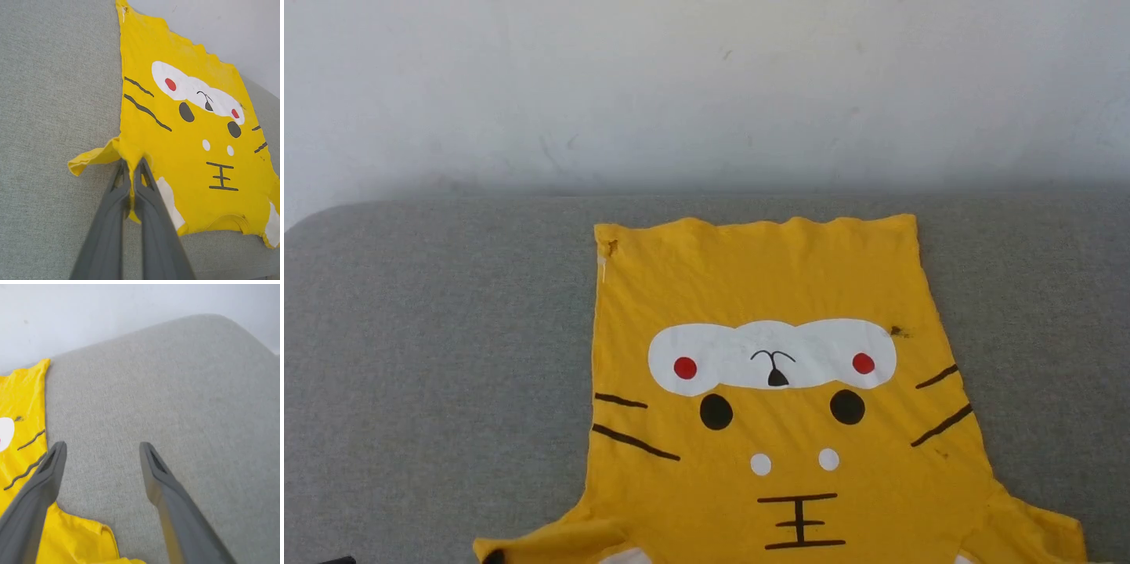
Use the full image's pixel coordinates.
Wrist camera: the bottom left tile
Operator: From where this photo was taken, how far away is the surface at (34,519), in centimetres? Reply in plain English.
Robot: Measured from the camera, the surface at (34,519) is 6.0 centimetres away.
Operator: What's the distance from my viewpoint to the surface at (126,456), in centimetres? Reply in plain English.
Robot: In this image, the depth of the surface at (126,456) is roughly 23.2 centimetres.
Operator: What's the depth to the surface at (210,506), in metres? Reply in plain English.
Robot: The surface at (210,506) appears at a camera distance of 0.202 metres.
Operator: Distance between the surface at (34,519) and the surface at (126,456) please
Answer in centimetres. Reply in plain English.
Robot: The vector from the surface at (34,519) to the surface at (126,456) has a length of 17.3 centimetres.
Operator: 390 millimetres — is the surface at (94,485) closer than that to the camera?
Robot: yes
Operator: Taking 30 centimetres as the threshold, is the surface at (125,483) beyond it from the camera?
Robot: no
